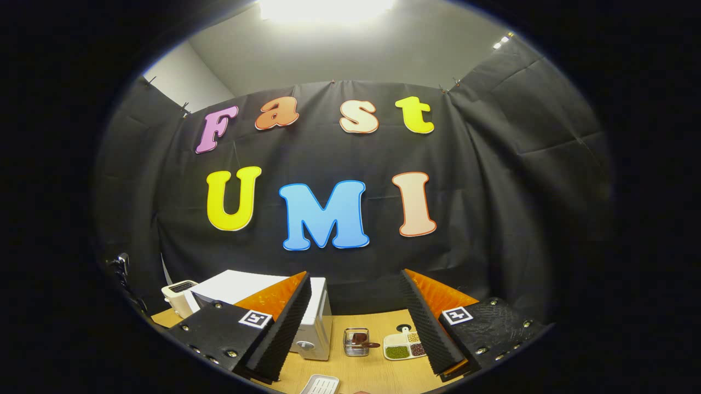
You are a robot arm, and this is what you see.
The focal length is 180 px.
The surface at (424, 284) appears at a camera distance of 0.113 meters.
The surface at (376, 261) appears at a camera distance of 0.671 meters.
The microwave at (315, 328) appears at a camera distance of 0.284 meters.
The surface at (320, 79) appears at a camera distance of 1.472 meters.
